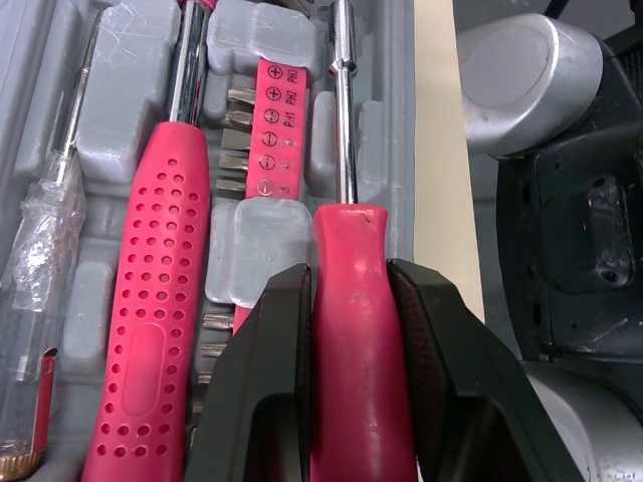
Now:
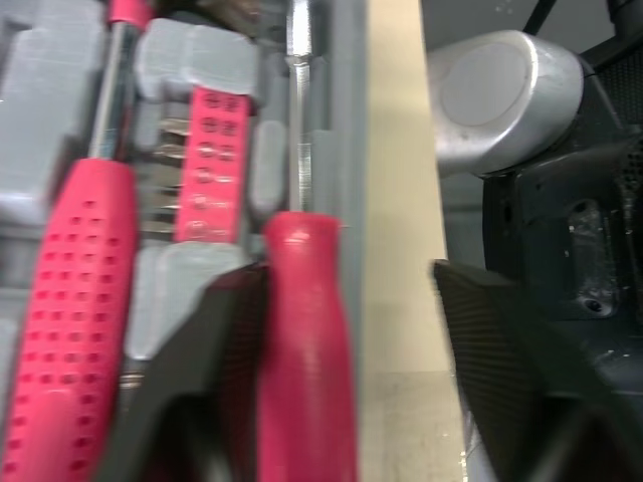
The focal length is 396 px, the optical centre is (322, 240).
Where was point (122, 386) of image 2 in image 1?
[203, 323]
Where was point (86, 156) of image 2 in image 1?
[166, 120]
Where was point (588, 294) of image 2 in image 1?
[605, 265]
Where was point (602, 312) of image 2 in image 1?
[618, 282]
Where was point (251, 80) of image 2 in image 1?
[309, 54]
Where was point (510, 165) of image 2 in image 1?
[529, 146]
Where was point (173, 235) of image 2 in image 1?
[243, 192]
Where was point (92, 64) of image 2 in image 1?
[170, 38]
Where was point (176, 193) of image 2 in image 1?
[244, 155]
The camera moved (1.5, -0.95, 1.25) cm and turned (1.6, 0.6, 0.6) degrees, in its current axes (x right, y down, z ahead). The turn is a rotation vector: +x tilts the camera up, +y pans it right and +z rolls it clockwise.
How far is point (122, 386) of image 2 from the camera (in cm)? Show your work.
In image 1: (203, 323)
Lens distortion: small
With the camera's turn undone = (203, 323) rotated by (-1.6, -0.6, -0.6) degrees = (199, 336)
Disparity in x = 199 − 122 = 77 px
Pixels from centre = 199 − 322 = -123 px
Depth = (focal length × move right − pixels from centre × move ahead) / disparity = (396 × 1.5 − (-123) × 1.25) / 77 = (594 − (-153.75)) / 77 = 747.75 / 77 = 9.7 cm
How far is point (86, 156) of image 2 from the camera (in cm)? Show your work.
In image 1: (166, 120)
Lens distortion: small
With the camera's turn undone = (166, 120) rotated by (-1.6, -0.6, -0.6) degrees = (161, 133)
Disparity in x = 161 − 86 = 75 px
Pixels from centre = 161 − 322 = -161 px
Depth = (focal length × move right − pixels from centre × move ahead) / disparity = (396 × 1.5 − (-161) × 1.25) / 75 = (594 − (-201.25)) / 75 = 795.25 / 75 = 10.6 cm
